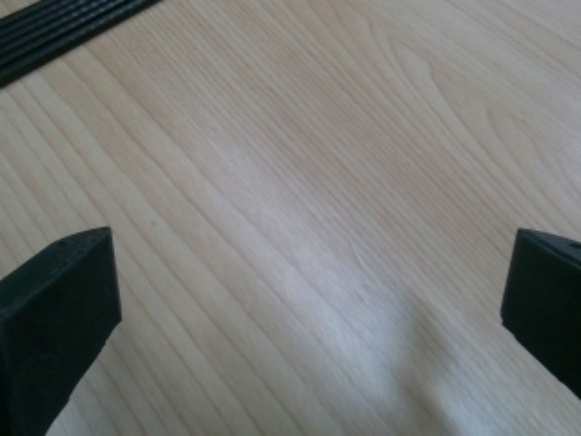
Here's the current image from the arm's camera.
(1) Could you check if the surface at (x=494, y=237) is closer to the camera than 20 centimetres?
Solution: Yes.
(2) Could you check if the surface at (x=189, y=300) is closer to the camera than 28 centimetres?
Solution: Yes.
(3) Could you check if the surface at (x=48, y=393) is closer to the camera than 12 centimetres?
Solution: Yes.
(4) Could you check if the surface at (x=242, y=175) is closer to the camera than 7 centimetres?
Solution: No.
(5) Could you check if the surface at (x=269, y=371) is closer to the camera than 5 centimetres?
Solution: No.
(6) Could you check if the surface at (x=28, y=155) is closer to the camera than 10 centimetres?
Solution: No.
